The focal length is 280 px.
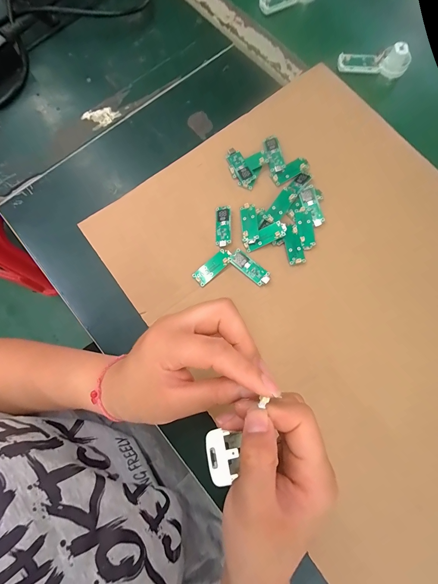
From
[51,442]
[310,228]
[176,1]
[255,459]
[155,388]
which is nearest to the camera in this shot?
[255,459]

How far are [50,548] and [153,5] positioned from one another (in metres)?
0.640

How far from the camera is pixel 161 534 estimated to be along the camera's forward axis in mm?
240

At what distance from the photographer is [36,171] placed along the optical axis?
0.360 m

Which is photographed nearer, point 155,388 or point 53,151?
point 155,388

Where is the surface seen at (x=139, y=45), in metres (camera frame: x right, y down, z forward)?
(-0.116, -0.358, 0.406)

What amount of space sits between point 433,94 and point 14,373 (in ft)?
3.650

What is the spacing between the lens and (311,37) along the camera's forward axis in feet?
2.570

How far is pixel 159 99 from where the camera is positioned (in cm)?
38.8

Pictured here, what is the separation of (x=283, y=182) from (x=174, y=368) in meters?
0.278

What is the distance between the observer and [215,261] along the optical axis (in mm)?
325

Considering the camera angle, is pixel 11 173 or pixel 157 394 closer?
pixel 157 394

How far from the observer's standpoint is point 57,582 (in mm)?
166

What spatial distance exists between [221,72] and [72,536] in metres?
0.532

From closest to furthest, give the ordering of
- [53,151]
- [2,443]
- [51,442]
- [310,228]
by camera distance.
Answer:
[2,443], [51,442], [310,228], [53,151]

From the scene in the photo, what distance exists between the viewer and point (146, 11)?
411mm

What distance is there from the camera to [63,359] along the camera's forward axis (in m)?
0.255

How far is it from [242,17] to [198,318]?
485 mm

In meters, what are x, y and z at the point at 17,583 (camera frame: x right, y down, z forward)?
(-0.108, 0.157, 0.150)

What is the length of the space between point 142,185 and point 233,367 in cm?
28.6

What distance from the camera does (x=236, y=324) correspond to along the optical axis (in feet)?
0.563

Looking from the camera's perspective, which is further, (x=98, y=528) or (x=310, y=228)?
(x=310, y=228)

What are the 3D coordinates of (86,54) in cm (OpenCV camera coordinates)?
(-19.2, -34.2, 40.3)
